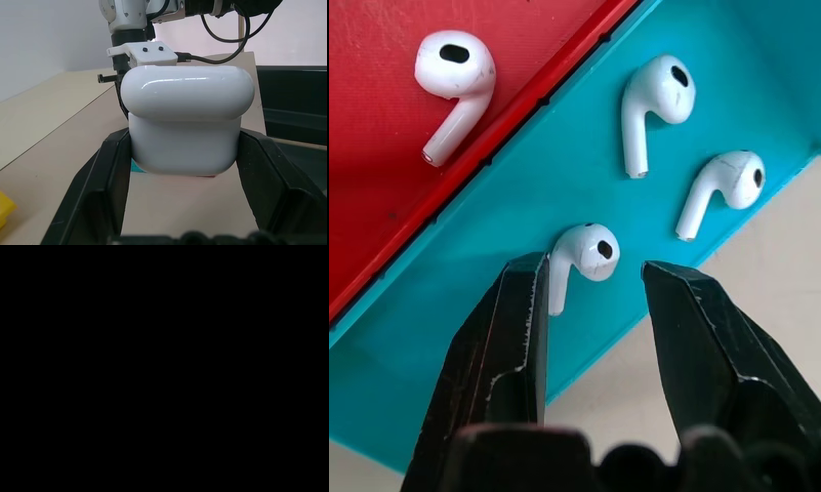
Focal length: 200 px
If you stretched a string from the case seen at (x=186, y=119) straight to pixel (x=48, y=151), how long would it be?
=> 311 millimeters
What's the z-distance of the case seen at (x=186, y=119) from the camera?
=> 77 millimeters
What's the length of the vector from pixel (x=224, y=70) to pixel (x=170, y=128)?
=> 31 millimeters
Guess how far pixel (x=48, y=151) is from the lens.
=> 318 millimeters
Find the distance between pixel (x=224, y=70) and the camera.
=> 72 millimeters
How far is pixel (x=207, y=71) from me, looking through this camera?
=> 72 millimeters
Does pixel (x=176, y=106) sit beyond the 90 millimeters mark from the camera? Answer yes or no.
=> No
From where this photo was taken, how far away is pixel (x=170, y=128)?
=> 84 millimeters
